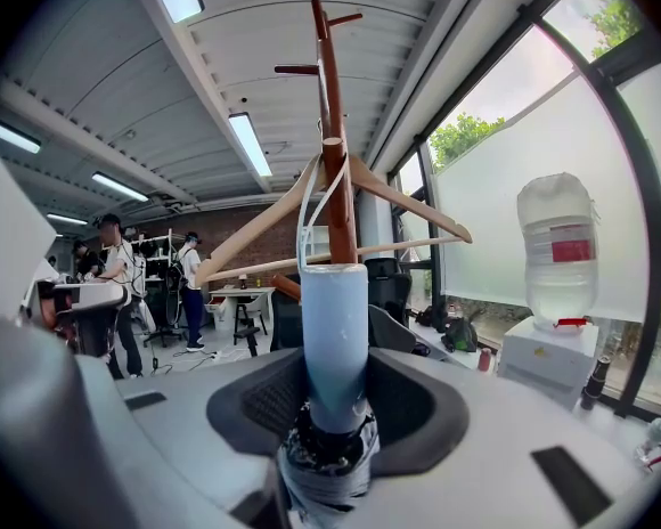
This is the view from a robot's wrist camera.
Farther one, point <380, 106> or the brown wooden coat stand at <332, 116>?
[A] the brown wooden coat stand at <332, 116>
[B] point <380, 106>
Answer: B
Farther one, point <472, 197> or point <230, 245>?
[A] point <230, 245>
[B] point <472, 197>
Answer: B
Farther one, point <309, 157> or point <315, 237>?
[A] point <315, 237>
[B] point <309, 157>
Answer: A
